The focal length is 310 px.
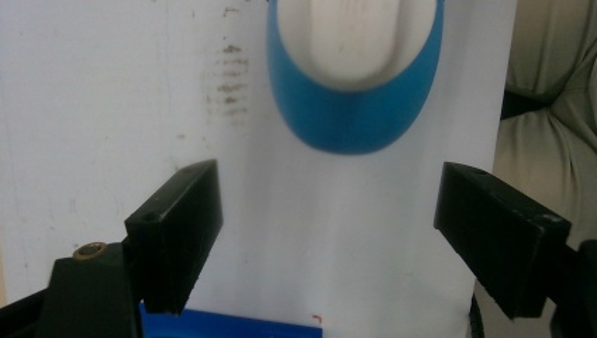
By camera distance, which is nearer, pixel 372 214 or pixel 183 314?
pixel 372 214

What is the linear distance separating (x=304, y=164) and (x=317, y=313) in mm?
153

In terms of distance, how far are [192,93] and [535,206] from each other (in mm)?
278

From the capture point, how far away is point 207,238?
3.70 inches

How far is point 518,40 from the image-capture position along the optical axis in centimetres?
37.8

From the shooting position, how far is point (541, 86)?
40.6cm

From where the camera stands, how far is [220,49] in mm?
278

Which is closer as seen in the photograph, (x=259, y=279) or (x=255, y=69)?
(x=255, y=69)

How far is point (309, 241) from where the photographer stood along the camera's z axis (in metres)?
0.298

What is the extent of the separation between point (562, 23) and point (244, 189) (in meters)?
0.416

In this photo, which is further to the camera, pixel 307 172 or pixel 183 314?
pixel 183 314

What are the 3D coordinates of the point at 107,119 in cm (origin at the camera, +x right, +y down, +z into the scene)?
(-18.9, -5.0, 30.0)

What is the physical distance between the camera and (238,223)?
0.302m

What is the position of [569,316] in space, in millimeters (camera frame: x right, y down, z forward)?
(54, 29, 61)

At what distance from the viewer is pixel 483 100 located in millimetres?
262

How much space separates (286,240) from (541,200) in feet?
1.048

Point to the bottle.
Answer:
(356,120)

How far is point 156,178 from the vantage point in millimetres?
304
